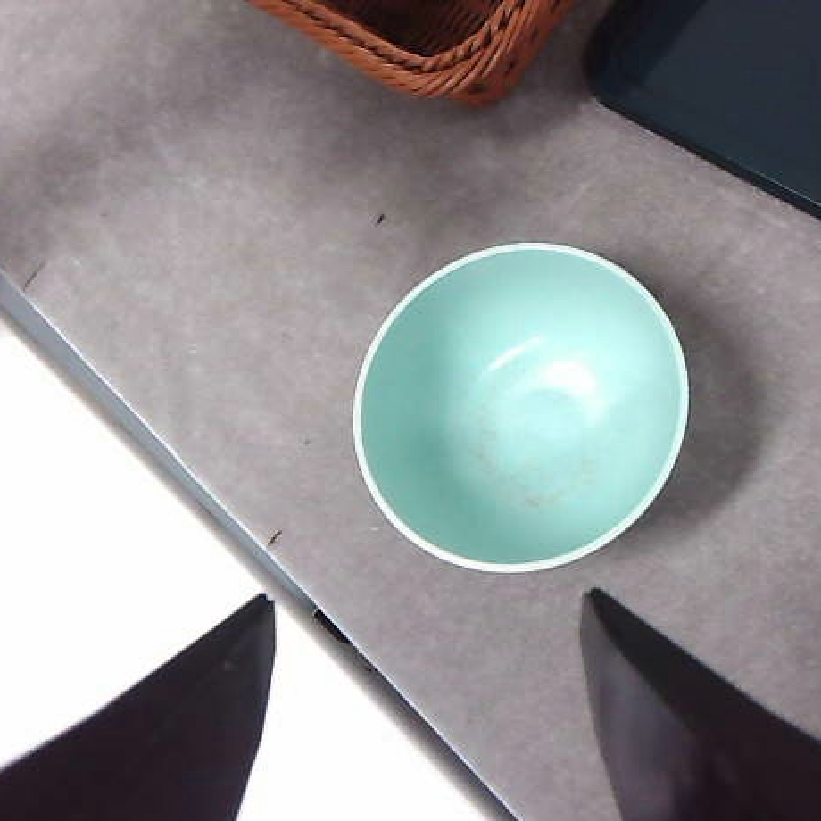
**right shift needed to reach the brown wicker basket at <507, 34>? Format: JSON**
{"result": true}

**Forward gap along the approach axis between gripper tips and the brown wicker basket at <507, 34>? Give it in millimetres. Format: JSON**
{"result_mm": 241}

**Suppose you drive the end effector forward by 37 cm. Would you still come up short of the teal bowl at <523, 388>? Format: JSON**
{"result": false}

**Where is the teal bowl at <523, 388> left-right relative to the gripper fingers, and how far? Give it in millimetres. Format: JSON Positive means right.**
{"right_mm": 41}

